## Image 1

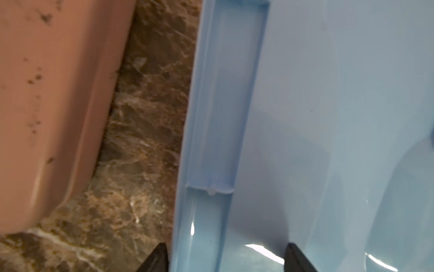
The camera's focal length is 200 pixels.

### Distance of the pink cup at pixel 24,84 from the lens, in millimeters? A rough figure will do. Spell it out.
Sixty-two millimetres

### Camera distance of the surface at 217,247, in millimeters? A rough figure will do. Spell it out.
One hundred millimetres

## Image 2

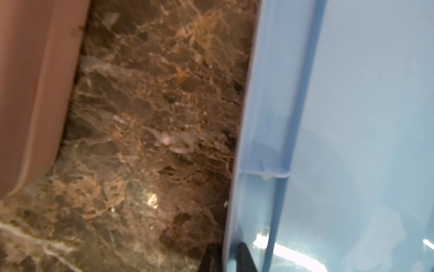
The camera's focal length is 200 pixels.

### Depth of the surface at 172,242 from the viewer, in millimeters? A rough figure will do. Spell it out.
Ninety-five millimetres

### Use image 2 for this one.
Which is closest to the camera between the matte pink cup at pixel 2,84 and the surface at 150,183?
The matte pink cup at pixel 2,84

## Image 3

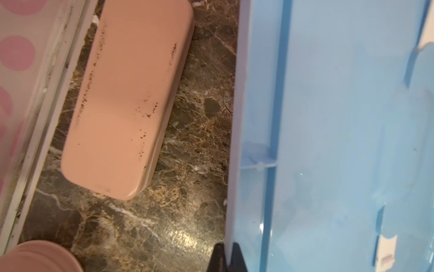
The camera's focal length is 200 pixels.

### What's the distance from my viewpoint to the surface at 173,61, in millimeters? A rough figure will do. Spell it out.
One hundred sixty-three millimetres

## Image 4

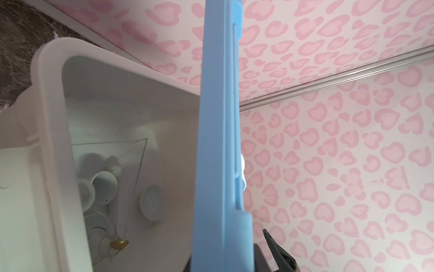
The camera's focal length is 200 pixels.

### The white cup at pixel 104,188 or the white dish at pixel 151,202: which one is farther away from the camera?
The white dish

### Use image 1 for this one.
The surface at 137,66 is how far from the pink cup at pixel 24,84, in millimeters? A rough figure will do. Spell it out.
Thirty-eight millimetres

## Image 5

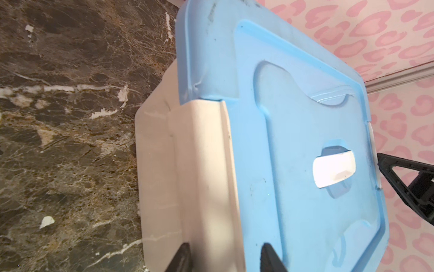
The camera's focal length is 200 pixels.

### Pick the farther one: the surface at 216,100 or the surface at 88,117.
The surface at 88,117

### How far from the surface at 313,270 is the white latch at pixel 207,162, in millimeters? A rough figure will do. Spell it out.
One hundred thirty millimetres

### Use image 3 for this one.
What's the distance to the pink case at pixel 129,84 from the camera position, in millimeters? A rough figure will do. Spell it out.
One hundred sixty-five millimetres

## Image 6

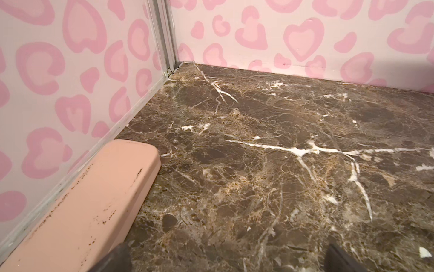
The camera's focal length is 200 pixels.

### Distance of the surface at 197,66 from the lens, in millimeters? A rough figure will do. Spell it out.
Four hundred forty-four millimetres

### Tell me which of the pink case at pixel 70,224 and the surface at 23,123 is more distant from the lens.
The surface at 23,123

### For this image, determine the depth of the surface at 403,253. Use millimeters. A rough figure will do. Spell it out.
One hundred seventy-one millimetres

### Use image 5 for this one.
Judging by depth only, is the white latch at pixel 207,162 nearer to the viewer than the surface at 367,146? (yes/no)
Yes

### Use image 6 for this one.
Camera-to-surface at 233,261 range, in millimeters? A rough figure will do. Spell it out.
One hundred seventy-five millimetres

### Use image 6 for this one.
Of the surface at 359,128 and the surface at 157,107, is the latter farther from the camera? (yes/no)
Yes

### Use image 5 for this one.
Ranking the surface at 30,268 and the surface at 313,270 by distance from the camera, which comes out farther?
The surface at 30,268

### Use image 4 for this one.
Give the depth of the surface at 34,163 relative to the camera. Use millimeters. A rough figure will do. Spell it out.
One hundred forty-two millimetres

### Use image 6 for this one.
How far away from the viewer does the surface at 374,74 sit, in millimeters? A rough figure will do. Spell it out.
Three hundred eighty-five millimetres

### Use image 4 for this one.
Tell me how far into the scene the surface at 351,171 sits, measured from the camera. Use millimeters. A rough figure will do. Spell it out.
Seven hundred twenty-seven millimetres

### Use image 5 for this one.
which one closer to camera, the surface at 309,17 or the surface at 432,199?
The surface at 432,199

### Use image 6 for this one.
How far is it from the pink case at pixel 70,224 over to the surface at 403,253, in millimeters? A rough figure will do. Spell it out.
Two hundred ninety-four millimetres

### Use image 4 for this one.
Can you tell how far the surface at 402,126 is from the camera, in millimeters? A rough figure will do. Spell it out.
Six hundred eighty millimetres

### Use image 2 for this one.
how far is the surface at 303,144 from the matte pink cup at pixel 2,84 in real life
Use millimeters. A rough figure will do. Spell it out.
Ninety-seven millimetres

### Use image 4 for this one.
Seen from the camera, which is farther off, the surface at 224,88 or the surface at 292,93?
The surface at 292,93

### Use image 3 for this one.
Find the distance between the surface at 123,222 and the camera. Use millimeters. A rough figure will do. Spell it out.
Two hundred three millimetres

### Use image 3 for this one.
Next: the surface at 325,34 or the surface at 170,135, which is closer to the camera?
The surface at 325,34

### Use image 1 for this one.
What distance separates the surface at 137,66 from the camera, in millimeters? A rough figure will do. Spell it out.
Eighty-nine millimetres

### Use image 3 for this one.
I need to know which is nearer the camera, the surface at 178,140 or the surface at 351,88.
The surface at 351,88

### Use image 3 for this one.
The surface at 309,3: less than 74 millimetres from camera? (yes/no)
No

